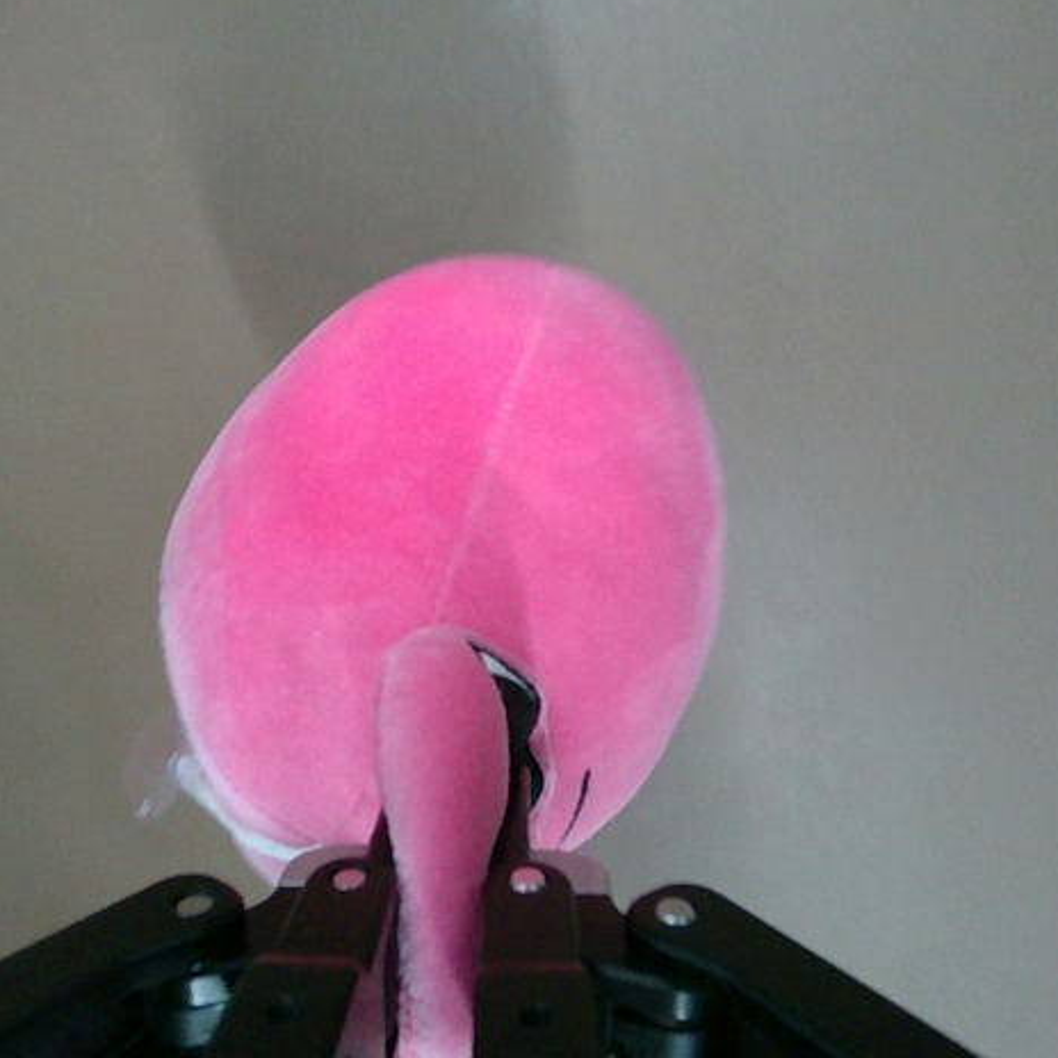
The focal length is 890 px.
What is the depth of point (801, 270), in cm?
39.9
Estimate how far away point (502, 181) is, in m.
0.400
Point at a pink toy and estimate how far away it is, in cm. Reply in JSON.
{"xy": [475, 466], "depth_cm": 17.9}
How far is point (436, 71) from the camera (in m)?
0.388
